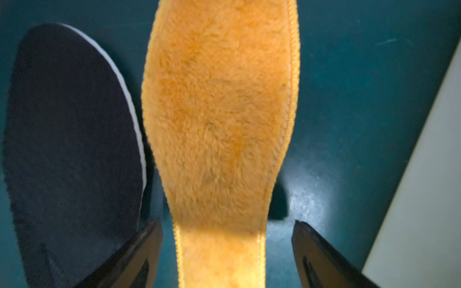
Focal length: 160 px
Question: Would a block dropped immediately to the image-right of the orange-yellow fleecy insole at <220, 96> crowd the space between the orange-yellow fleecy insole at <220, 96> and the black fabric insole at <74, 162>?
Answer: no

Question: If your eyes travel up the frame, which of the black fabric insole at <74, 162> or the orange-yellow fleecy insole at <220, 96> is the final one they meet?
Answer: the orange-yellow fleecy insole

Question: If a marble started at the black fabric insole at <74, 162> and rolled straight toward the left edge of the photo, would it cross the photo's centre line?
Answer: no

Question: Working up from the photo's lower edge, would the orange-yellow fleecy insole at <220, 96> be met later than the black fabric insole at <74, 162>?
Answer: yes

